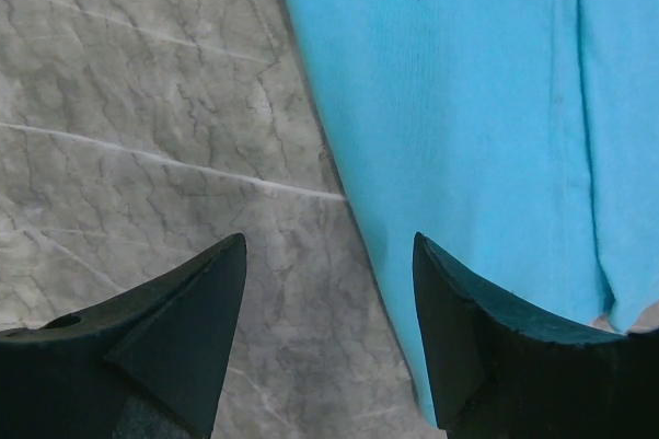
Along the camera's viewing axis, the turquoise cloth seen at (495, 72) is seventeen centimetres out.
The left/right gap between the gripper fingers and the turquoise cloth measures seven centimetres right.
